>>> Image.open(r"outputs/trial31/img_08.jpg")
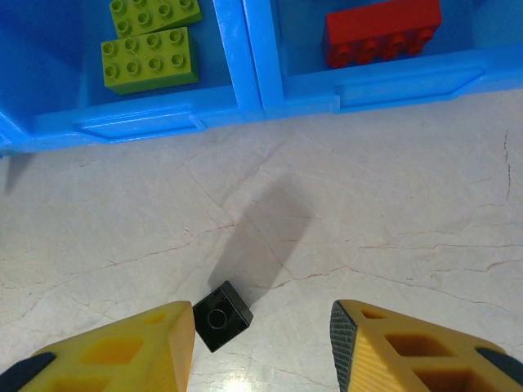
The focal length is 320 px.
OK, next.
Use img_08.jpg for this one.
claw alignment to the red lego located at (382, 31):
Right by 7.0 cm and up by 7.7 cm.
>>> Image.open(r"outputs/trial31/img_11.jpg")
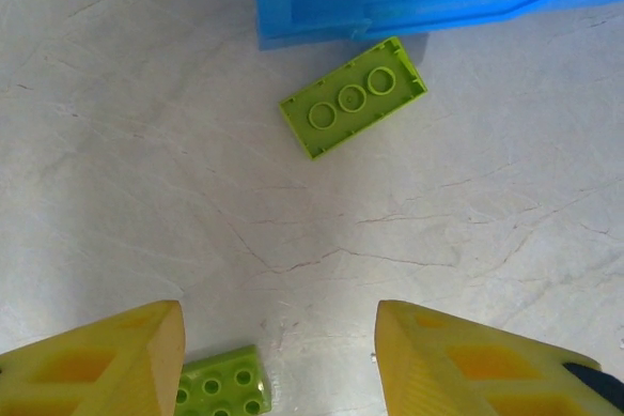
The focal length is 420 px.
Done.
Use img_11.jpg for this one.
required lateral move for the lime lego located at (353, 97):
Right.
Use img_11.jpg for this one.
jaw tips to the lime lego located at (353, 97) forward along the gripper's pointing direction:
12.5 cm.
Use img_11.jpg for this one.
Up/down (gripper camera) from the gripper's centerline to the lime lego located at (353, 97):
Up.
